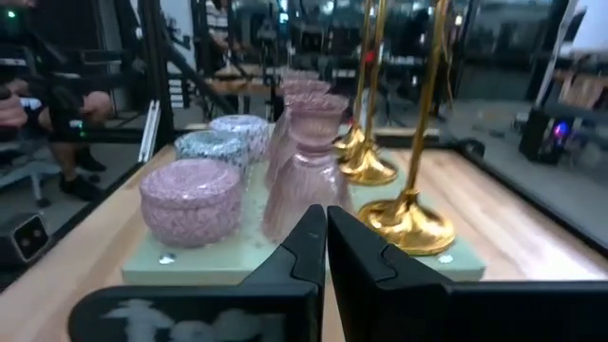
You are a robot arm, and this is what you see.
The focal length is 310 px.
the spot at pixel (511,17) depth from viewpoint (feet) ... 15
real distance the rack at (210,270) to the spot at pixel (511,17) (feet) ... 20
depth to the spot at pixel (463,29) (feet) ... 17
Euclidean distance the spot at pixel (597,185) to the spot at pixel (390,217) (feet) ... 13
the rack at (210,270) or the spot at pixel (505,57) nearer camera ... rack at (210,270)
